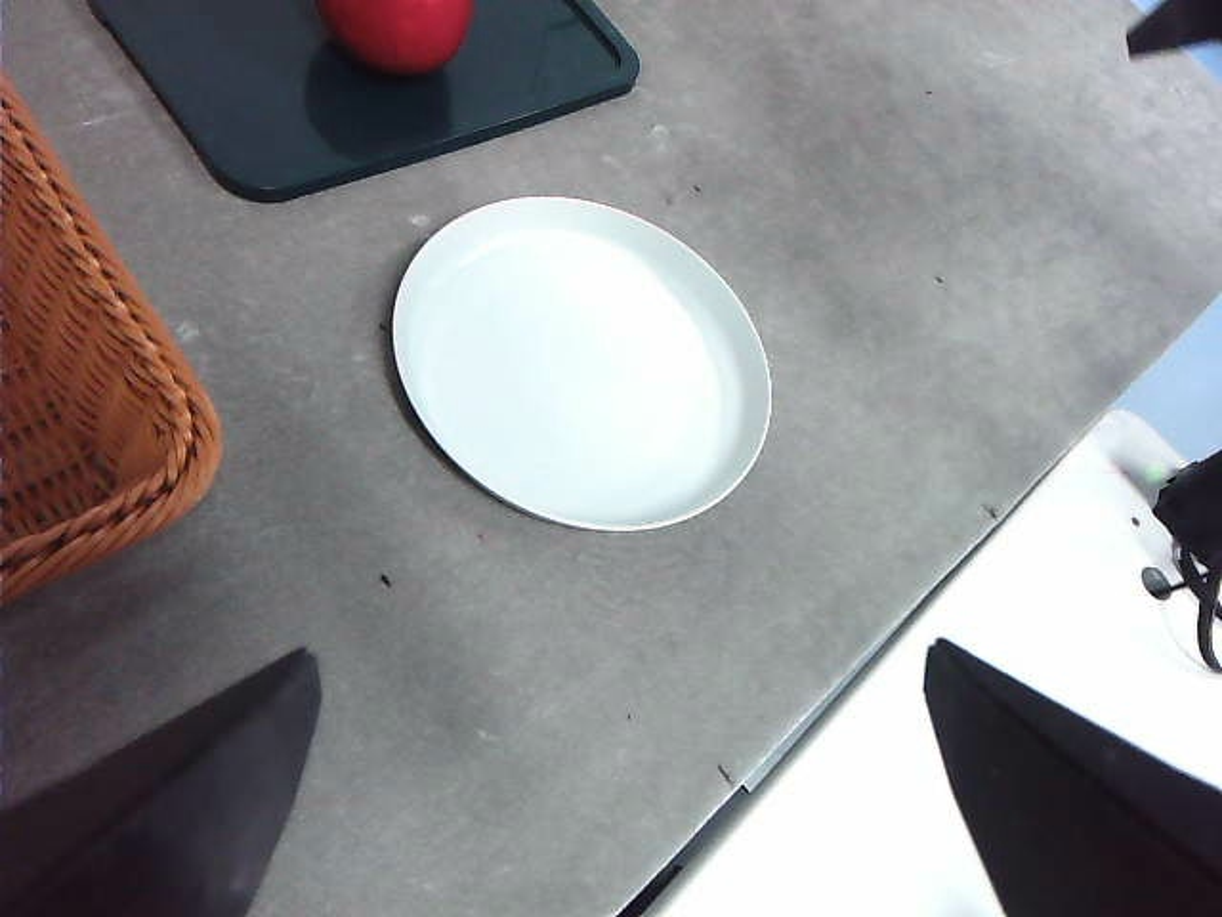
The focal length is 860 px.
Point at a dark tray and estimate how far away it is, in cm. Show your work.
Position in the image: (287, 119)
Edges: (163, 100), (602, 100)
Apparent size = 602 - 163 = 439 px
Physical size ≈ 23.4 cm
Depth = focal length * physical size / apparent size = 860 * 23.4 / 439 = 45.8 cm
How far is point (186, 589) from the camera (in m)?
0.322
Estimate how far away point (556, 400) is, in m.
0.411
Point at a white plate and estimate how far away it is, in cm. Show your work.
Position in the image: (583, 363)
Edges: (404, 276), (756, 452)
Apparent size = sqrt((756 - 404)^2 + (452 - 276)^2) = 394 px
Physical size ≈ 18.7 cm
Depth = focal length * physical size / apparent size = 860 * 18.7 / 394 = 40.8 cm
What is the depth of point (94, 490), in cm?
31.9
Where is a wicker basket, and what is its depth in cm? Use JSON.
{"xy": [107, 419], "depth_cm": 31.2}
